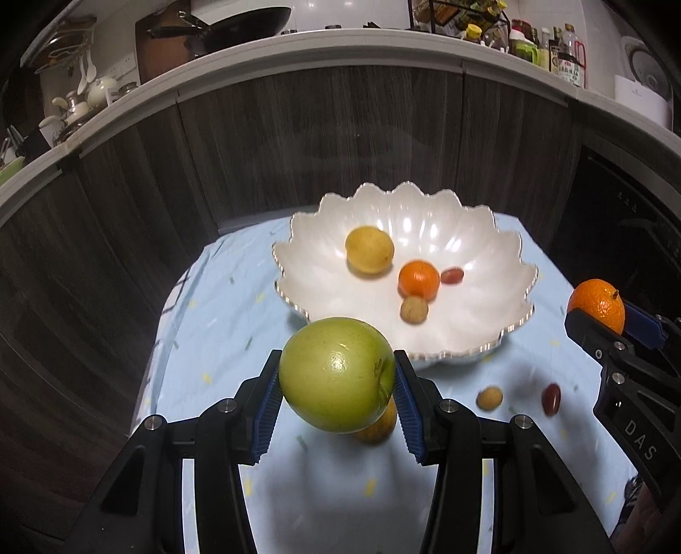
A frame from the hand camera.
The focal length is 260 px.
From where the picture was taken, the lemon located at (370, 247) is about 0.280 m away.
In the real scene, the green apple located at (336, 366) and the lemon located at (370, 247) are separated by 0.212 m, point to point.
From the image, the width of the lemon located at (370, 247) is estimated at 0.054 m.
